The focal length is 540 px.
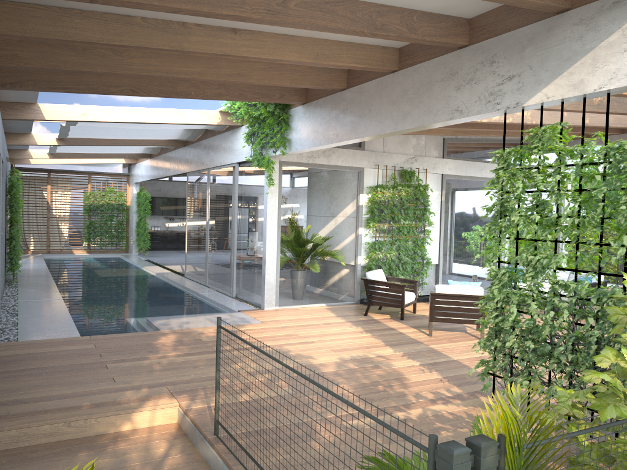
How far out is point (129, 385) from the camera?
5263 mm

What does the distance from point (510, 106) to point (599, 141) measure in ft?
30.1

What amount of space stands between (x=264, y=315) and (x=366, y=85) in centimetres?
421

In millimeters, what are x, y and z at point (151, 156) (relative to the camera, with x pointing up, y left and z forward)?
(2585, 5362, 17978)

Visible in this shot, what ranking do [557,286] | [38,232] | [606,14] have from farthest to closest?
[38,232] → [557,286] → [606,14]

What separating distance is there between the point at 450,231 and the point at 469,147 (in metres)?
1.89

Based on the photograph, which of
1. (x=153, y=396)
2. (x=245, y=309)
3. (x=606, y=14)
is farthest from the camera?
(x=245, y=309)

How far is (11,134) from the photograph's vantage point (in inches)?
489

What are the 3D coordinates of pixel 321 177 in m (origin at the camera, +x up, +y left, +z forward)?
(1.08, -0.15, 10.11)

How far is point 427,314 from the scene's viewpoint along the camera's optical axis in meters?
9.67

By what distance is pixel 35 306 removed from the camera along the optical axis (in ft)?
30.5

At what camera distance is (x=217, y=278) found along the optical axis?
1192 centimetres

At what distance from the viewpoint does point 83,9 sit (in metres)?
4.69

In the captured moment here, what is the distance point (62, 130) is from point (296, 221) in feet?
18.7

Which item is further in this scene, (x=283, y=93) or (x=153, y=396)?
(x=283, y=93)

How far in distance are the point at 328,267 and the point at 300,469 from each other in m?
6.71

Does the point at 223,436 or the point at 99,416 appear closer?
the point at 223,436

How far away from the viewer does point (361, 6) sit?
15.5 feet

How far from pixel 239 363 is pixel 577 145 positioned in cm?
410

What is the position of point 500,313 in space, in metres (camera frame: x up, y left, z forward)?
(-0.70, -1.68, 4.86)

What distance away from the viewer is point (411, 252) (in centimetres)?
1098

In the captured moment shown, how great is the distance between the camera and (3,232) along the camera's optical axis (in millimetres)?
10486
